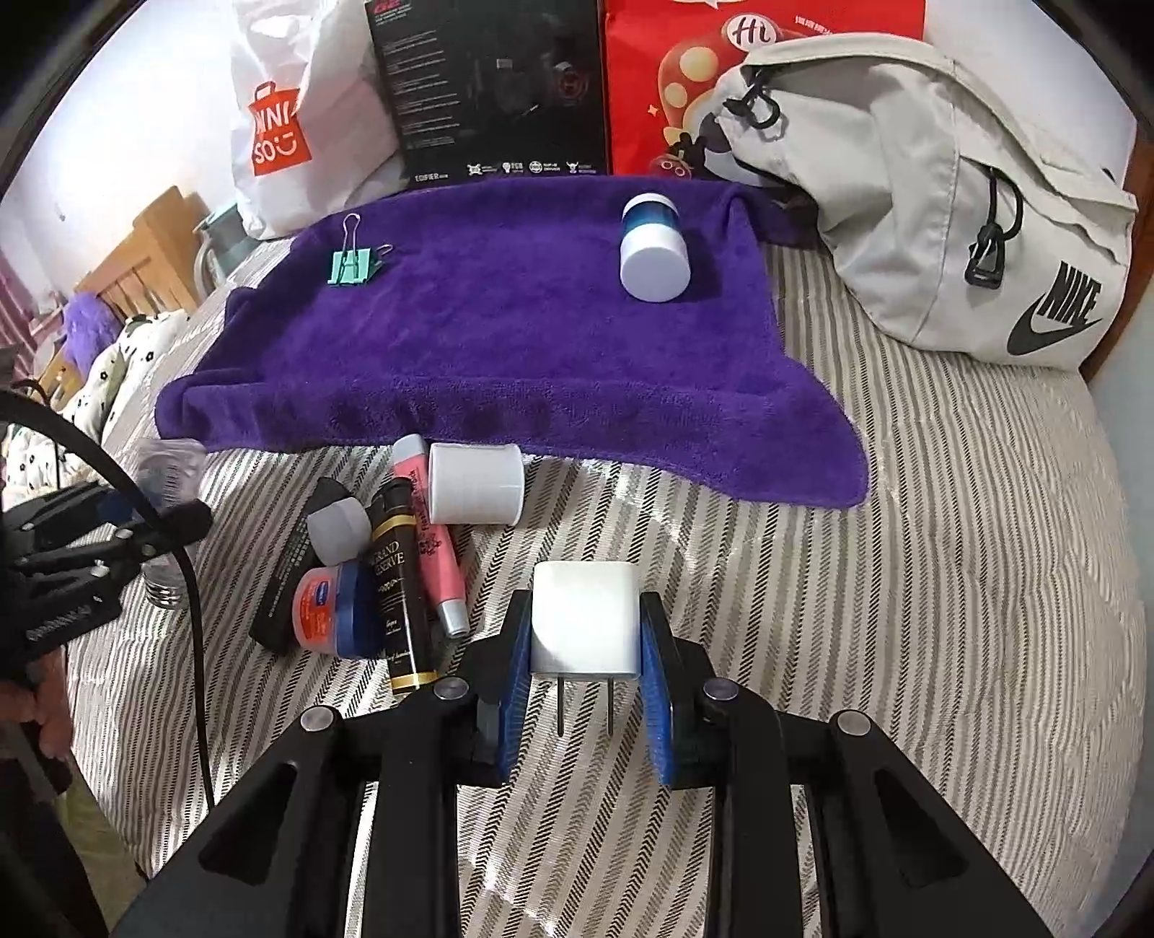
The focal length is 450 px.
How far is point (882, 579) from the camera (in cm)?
14.2
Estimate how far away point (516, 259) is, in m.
0.252
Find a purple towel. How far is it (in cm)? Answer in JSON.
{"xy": [505, 347], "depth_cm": 20.9}
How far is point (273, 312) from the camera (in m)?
0.239
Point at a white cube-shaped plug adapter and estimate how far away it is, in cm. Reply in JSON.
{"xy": [585, 621], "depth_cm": 10.2}
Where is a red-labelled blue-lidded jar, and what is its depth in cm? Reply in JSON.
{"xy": [336, 610], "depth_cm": 13.3}
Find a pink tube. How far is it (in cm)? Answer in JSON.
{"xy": [433, 535], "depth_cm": 15.3}
